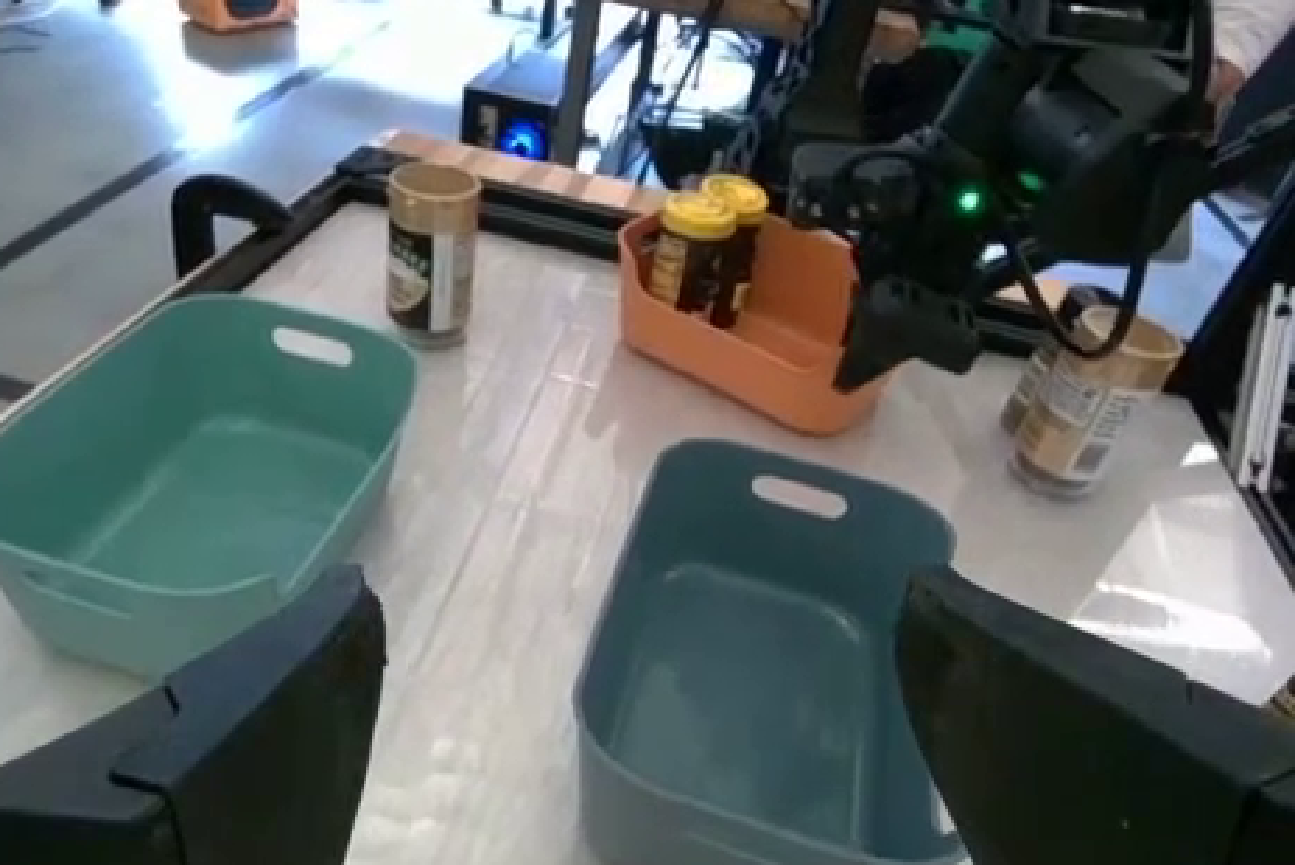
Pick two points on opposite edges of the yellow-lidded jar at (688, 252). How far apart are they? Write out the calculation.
Real span ≈ 7.7 cm
Opposite edges: (672, 304), (706, 197)
Span in the image = √((706 − 672)² + (304 − 197)²) = 112 px
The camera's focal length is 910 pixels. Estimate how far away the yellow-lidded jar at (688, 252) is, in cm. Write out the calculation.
Depth = focal length × real span ÷ span in the image = 910 × 7.7 ÷ 112 = 62.6 cm
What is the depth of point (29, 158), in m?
2.74
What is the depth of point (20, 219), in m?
2.44
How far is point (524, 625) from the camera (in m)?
0.45
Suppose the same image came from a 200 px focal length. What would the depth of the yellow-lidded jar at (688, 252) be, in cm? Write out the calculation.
Depth = focal length × real span ÷ span in the image = 200 × 7.7 ÷ 112 = 13.8 cm
